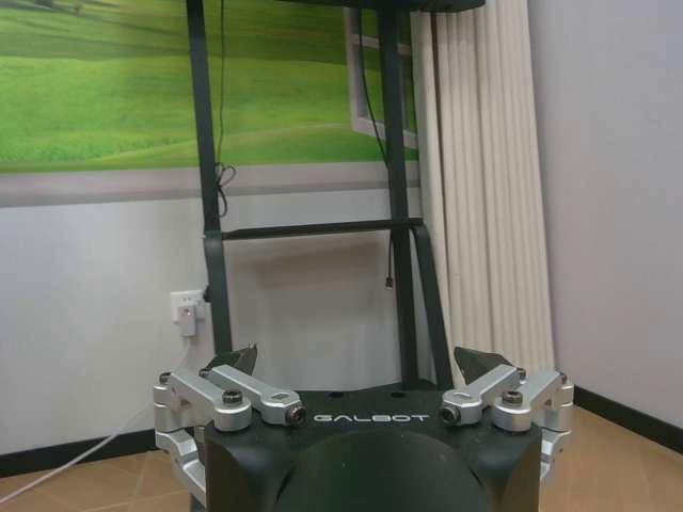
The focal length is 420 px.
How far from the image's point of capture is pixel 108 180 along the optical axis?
3.624 feet

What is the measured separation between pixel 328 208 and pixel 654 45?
88.6 cm

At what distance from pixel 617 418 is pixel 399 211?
0.823 meters

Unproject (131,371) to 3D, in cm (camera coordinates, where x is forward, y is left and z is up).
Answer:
(113.8, 56.3, -30.6)

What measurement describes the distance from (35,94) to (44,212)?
302mm

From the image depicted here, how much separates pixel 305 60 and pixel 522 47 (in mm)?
652

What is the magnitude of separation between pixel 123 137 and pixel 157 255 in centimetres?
32.9

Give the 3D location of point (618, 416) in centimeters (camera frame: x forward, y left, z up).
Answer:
(112.9, -76.7, -42.7)

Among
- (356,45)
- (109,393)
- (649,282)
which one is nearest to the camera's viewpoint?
(649,282)

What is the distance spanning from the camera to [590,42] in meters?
1.103

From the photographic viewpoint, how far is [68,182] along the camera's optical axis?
3.544 feet

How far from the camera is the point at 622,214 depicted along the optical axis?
3.514 feet

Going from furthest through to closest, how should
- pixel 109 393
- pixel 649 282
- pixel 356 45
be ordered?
pixel 356 45 > pixel 109 393 > pixel 649 282

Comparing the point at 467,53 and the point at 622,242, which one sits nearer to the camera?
the point at 622,242

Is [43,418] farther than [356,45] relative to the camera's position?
No

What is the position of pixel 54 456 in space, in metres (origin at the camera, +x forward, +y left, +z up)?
(1.087, 0.741, -0.515)

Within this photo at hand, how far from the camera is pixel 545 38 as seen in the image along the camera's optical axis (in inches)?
48.80

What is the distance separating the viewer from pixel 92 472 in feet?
3.489

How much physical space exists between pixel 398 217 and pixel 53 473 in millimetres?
1130

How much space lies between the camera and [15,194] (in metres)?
1.051

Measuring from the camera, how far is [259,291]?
3.998ft

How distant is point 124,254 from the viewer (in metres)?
1.122

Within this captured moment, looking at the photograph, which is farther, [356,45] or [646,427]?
[356,45]
